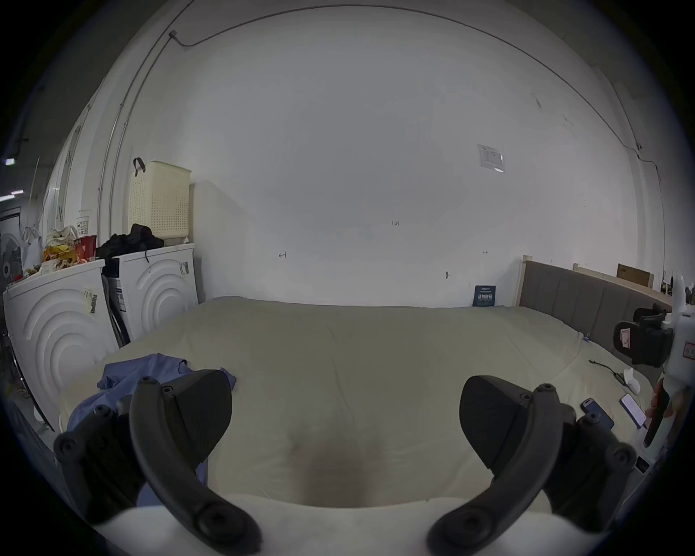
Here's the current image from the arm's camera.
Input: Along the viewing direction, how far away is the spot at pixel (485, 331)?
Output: 76.0 cm.
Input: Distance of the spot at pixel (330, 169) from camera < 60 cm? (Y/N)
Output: N.
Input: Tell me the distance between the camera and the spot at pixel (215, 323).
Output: 76.7 cm.
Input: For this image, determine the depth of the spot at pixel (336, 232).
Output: 111.8 cm.
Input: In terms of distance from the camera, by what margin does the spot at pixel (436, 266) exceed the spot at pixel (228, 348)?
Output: 53.1 cm.
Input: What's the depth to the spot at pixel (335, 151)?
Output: 102.3 cm.
